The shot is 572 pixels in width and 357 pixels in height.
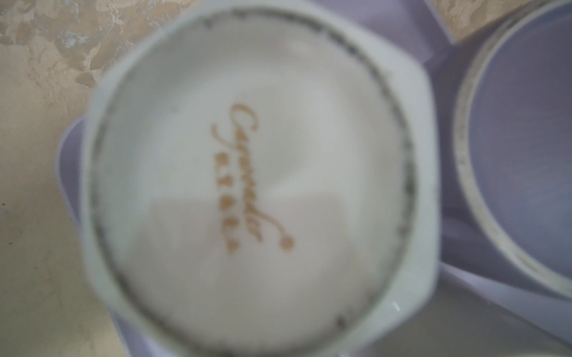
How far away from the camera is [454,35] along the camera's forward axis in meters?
0.137

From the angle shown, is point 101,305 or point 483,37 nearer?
point 483,37

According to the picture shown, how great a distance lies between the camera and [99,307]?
14.9 centimetres

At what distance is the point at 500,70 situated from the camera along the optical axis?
51 mm

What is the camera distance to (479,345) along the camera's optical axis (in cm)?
6.4

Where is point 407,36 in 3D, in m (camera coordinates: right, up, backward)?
(0.091, 0.086, -0.136)

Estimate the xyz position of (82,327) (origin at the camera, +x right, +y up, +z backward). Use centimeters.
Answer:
(-14.3, -10.9, -14.9)

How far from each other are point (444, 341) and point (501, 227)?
4.8 cm

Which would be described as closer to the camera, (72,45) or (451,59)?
(451,59)

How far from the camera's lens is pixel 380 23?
13.8 centimetres

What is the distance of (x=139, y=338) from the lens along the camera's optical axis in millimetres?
138

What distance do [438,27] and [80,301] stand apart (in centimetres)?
30.8

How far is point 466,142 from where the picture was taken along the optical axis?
50 mm

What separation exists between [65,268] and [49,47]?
0.547 feet

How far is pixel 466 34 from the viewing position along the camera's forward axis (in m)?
0.137

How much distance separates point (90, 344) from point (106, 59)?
204 millimetres

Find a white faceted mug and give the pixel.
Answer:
(254, 172)
